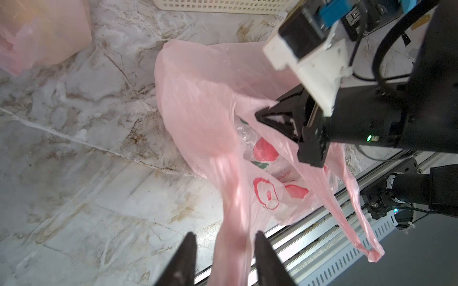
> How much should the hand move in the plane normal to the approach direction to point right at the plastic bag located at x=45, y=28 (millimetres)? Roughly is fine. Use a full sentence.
The lateral and vertical move bringing the gripper in line with the plastic bag located at x=45, y=28 is 225mm to the left and 124mm up.
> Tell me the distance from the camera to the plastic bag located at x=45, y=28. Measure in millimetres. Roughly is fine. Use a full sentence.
In this image, the depth of the plastic bag located at x=45, y=28 is roughly 200mm.
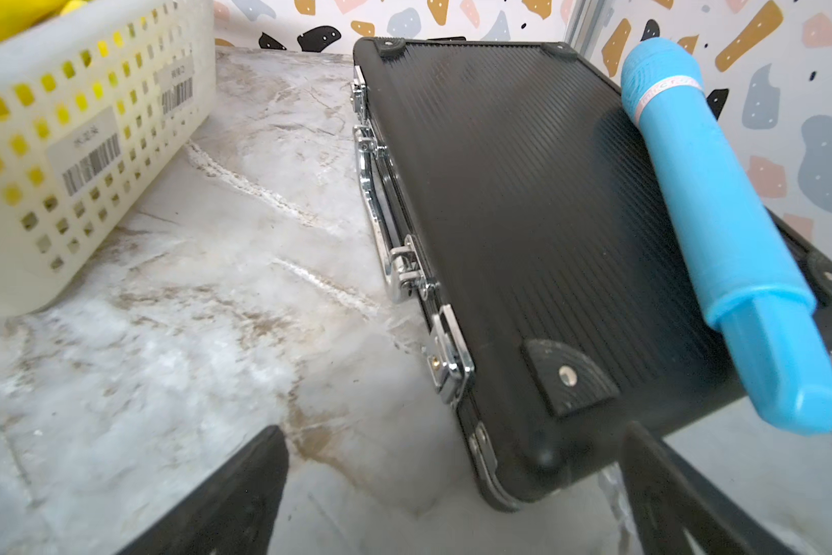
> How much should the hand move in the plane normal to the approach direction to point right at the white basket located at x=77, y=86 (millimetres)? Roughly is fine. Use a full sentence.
The lateral and vertical move bringing the gripper in line with the white basket located at x=77, y=86 is 155mm to the left and 80mm up.
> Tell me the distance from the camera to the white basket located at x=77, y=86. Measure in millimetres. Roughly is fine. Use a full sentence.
In this image, the depth of the white basket located at x=77, y=86 is roughly 138mm.
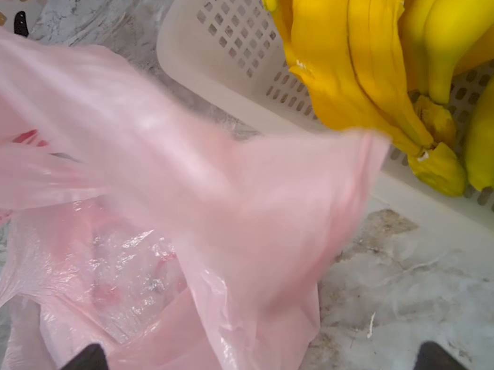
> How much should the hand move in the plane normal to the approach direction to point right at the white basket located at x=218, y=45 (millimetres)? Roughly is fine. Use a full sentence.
The lateral and vertical move bringing the gripper in line with the white basket located at x=218, y=45 is 41mm to the left and 63mm up.
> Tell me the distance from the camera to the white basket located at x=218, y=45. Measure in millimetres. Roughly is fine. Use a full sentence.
In this image, the depth of the white basket located at x=218, y=45 is roughly 271mm.
